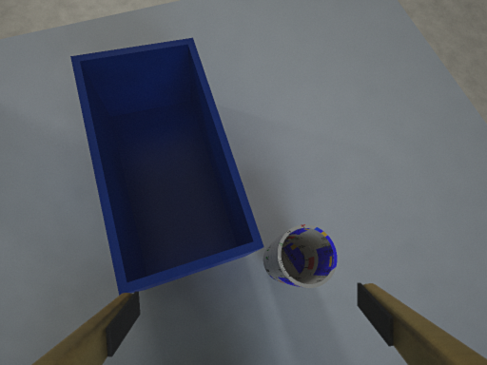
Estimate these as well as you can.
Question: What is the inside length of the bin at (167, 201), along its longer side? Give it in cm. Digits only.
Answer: 15.3

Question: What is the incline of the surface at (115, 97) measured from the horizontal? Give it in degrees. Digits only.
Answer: 90

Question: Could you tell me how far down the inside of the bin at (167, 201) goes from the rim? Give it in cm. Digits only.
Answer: 7.5

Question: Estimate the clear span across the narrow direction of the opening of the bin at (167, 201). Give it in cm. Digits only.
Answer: 7.6

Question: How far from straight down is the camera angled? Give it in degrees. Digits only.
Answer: 20

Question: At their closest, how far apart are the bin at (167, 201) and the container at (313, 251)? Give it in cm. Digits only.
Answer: 1.3

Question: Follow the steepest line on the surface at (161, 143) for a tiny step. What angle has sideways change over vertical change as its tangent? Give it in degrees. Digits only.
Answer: 90

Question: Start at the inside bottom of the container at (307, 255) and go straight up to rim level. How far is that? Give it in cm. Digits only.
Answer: 5.7

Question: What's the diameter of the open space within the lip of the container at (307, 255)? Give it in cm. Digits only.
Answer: 3.8

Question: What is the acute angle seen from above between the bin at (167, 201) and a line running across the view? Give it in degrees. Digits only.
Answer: 72

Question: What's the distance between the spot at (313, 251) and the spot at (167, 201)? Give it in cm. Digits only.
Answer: 13.0

